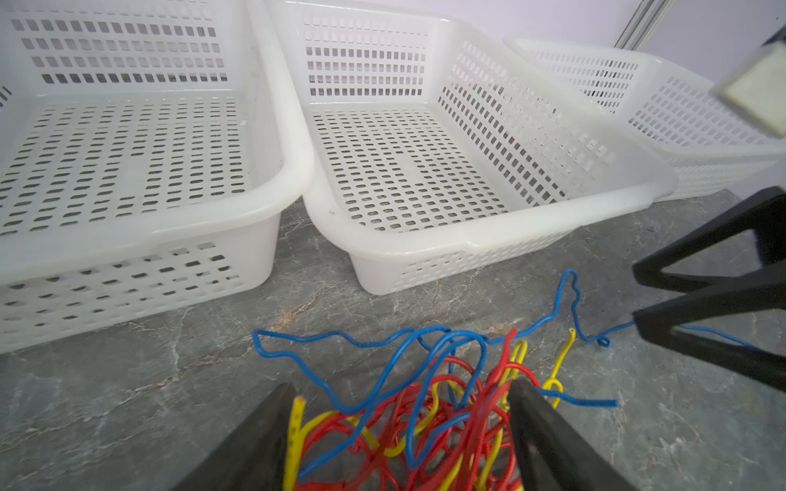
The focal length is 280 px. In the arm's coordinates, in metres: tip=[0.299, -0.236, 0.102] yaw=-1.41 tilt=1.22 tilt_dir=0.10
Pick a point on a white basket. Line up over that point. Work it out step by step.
White basket: at (156, 154)
Spot straight below the gripper: (369, 445)
Gap right in the image: about -0.212 m
Gap up in the image: about 0.205 m
Image right, in the arm's axes = (cos(yaw), sin(yaw)) = (cos(-1.41), sin(-1.41)) = (0.160, -0.987)
Image up, in the arm's axes = (-sin(yaw), cos(yaw)) = (0.987, 0.160)
Move = gap right * image right + gap up * image up = -0.212 * (0.160, -0.987) + 0.205 * (0.987, 0.160) = (0.168, 0.242) m
Target = tip + move = (0.299, -0.236) + (0.168, 0.242) = (0.467, 0.006) m
Length of the move = sqrt(0.168^2 + 0.242^2) = 0.295 m
Lined up already (within 0.02 m)? 0.295 >= 0.02, so no
